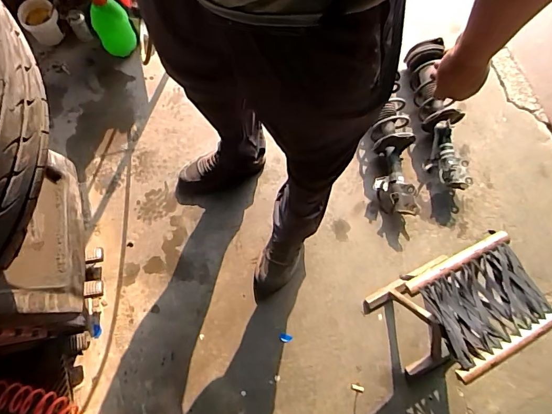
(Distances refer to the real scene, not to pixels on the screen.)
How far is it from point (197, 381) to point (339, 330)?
1.387 ft

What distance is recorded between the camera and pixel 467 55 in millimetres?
530

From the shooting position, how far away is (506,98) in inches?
49.90

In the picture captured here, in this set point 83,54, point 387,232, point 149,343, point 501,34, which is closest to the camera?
point 501,34

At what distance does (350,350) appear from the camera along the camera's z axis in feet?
3.694

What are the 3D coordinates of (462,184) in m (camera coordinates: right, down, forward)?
(0.540, -0.066, 1.160)

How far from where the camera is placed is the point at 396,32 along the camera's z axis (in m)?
0.542

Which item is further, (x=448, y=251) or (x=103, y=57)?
(x=103, y=57)

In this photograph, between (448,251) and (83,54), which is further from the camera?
(83,54)

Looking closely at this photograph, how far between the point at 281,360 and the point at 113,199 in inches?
27.67

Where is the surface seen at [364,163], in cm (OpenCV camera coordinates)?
(28.0, -14.0, 126.1)

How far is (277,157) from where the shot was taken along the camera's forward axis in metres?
1.288

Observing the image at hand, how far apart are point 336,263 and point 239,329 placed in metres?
0.344

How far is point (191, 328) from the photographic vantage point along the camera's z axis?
112.7 centimetres

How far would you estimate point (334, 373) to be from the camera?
1.114m

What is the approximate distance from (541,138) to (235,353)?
107.9cm

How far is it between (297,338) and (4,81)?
0.946m

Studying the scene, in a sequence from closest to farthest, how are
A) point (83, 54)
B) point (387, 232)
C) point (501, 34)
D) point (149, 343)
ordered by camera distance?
1. point (501, 34)
2. point (149, 343)
3. point (387, 232)
4. point (83, 54)

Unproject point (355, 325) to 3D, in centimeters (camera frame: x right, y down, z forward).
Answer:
(22.7, 34.1, 113.9)

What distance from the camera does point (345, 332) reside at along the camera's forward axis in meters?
1.132

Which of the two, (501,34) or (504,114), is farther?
(504,114)

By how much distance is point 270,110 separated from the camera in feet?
2.181

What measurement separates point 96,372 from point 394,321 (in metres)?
0.853
